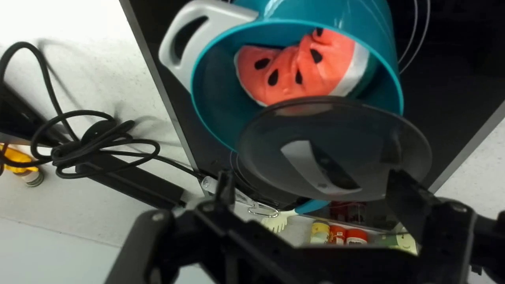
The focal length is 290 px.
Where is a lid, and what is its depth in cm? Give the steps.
Location: (335, 153)
Edge pixels: (236, 145), (431, 152)
Size in the image = sqrt((431 - 236)^2 + (152 - 145)^2) = 195 px
True size: about 10.1 cm
Distance = focal length * true size / size in the image = 290 * 10.1 / 195 = 15.0 cm
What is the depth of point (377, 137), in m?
0.140
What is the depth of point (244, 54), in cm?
20.4
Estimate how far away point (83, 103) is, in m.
0.358
